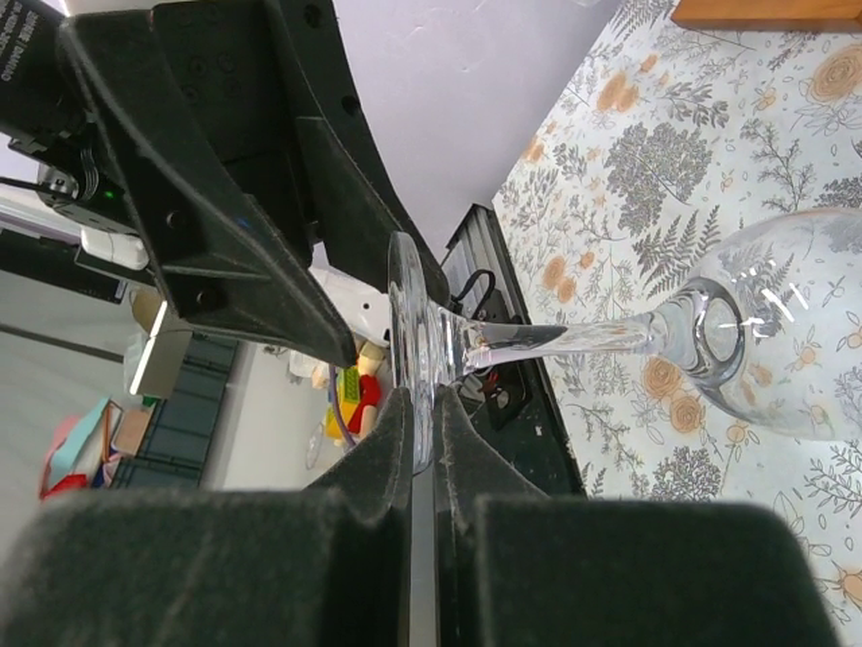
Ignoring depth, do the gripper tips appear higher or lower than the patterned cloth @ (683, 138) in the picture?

lower

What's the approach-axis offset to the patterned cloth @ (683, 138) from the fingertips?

35.7 cm

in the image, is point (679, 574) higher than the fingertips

no

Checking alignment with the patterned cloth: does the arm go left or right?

right

